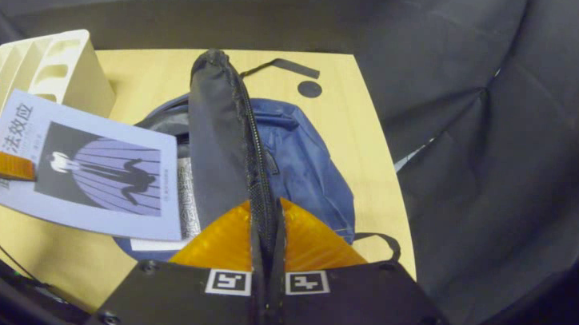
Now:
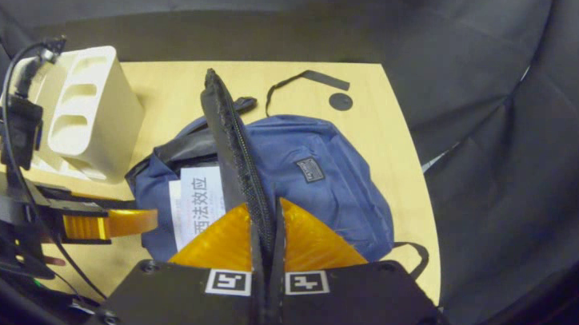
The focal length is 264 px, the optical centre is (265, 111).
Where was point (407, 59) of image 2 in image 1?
[379, 49]
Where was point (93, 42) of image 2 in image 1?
[70, 28]
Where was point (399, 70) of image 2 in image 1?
[370, 60]
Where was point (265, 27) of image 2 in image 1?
[235, 15]
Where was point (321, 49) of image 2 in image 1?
[291, 37]
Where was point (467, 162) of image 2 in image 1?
[443, 156]
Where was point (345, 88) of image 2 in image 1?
[315, 76]
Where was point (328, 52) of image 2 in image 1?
[298, 40]
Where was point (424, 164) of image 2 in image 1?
[394, 154]
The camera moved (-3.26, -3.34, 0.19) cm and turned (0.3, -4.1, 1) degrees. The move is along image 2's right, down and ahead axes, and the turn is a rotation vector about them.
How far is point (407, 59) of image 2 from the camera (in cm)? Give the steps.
Match in image 1: (379, 49)
Lens distortion: too large to triangulate
Depth ≈ 61.3 cm
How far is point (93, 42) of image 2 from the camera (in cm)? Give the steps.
Match in image 1: (70, 28)
Lens distortion: too large to triangulate
Depth ≈ 66.9 cm
